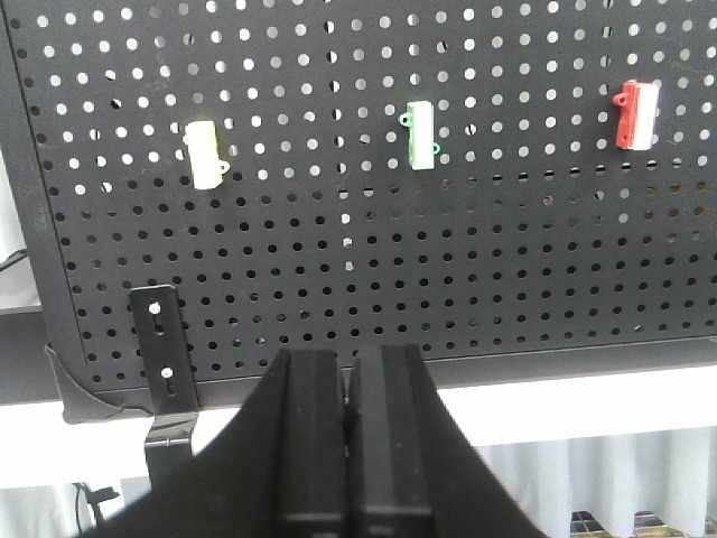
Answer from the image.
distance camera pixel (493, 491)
Around 6.8 centimetres.
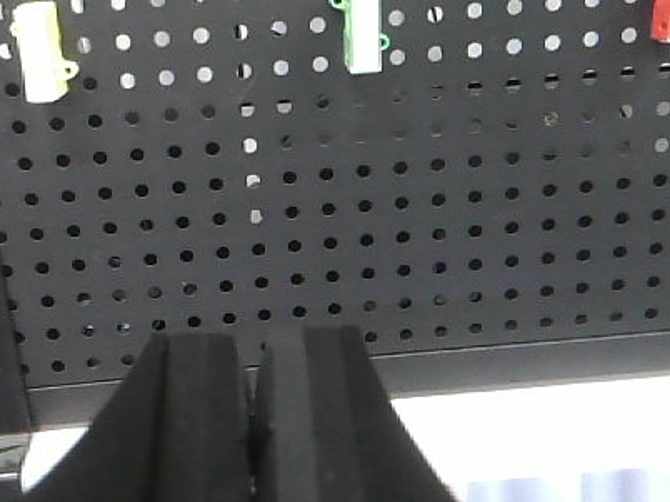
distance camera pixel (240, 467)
Around 8.6 centimetres.
